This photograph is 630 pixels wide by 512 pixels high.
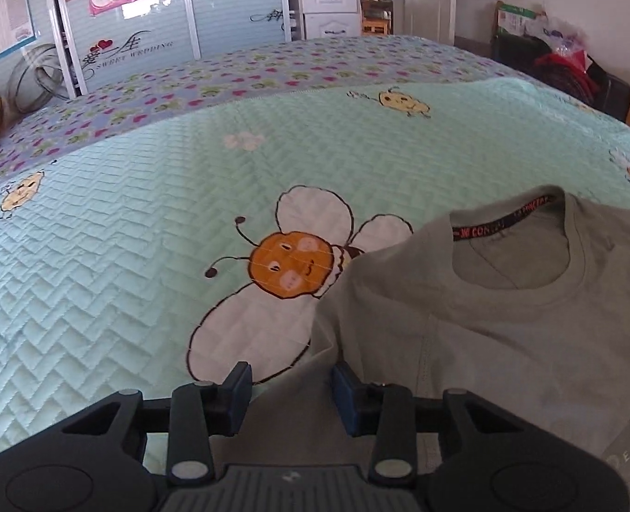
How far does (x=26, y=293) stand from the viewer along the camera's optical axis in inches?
8.24

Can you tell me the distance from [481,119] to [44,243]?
57.4 cm

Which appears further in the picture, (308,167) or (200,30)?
(200,30)

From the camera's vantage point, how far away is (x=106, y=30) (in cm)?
132.6

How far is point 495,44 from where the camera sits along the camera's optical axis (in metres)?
1.268

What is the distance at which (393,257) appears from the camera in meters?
0.184

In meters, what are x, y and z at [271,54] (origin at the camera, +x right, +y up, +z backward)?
(-0.113, 0.585, -0.868)

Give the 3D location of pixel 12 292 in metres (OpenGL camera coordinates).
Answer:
(-0.259, -0.025, -0.211)

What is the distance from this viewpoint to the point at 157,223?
266mm

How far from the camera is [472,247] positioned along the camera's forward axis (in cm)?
22.1

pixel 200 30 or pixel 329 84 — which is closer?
pixel 329 84

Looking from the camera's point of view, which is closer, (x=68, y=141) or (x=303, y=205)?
(x=303, y=205)

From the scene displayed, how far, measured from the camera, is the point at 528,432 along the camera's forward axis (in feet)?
0.188

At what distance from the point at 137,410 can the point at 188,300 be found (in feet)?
0.445

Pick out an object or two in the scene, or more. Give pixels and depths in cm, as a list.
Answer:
- mint quilted bedspread [111,250]: 24.4 cm
- shirt [506,343]: 16.2 cm

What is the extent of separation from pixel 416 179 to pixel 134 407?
11.49 inches

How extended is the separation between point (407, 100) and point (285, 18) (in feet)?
5.713

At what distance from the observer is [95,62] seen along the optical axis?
4.627 ft
